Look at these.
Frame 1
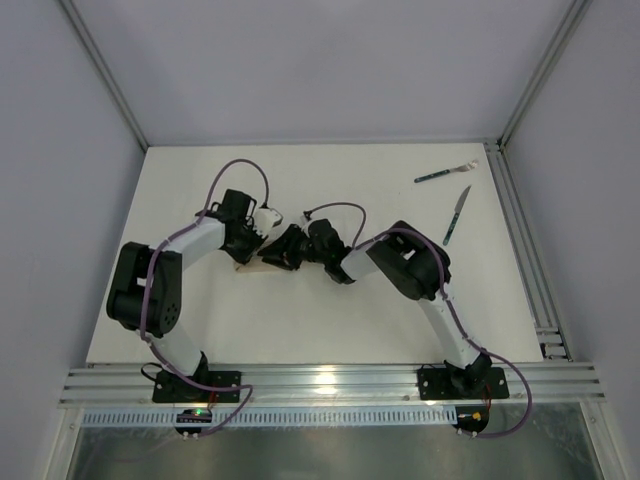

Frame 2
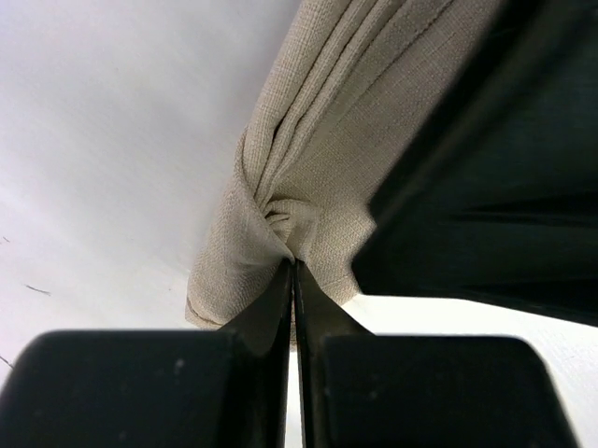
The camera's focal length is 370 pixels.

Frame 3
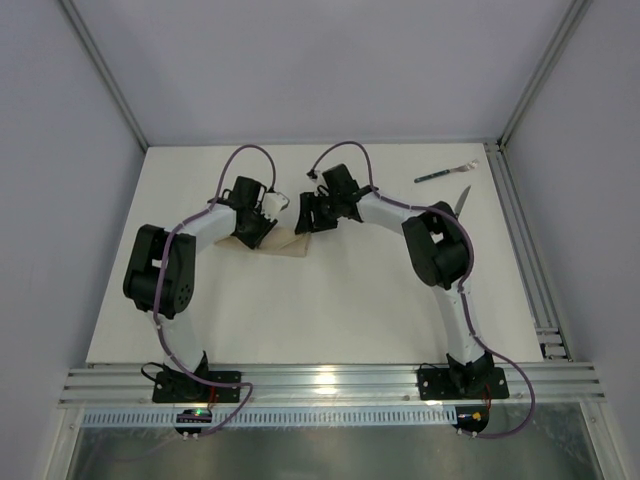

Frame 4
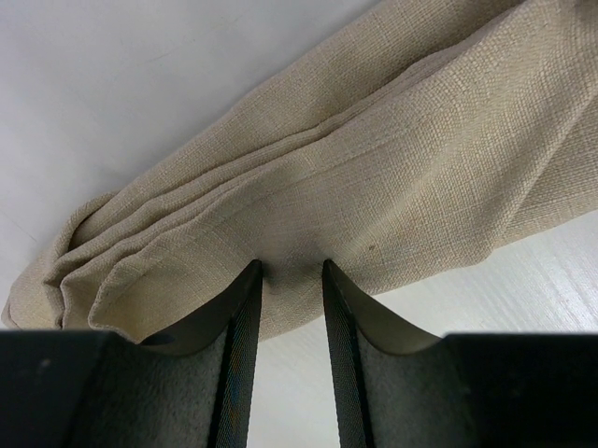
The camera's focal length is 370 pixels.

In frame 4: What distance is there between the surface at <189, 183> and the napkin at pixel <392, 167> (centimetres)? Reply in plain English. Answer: Roughly 7.0 cm.
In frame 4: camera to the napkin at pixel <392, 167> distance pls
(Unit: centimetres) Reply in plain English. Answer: Approximately 11.3 cm.
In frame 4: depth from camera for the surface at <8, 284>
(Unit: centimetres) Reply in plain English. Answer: Approximately 18.6 cm.
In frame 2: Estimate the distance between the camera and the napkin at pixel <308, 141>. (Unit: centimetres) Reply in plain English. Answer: That's 12.6 cm.
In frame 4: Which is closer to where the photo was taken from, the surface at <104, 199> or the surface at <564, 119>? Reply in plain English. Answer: It's the surface at <564, 119>.
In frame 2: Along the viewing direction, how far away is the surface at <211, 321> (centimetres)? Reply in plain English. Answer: 15.3 cm from the camera.
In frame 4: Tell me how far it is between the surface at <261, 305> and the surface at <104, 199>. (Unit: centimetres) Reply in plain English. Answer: Best guess: 7.4 cm.
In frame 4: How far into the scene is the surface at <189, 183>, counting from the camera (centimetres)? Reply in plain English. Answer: I'd estimate 13.1 cm.
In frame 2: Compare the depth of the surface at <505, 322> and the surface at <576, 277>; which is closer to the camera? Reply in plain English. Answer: That's the surface at <576, 277>.
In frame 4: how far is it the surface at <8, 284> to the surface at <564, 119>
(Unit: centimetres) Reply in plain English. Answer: 24.8 cm
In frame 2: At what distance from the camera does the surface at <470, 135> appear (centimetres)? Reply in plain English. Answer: It's roughly 7.1 cm from the lens.
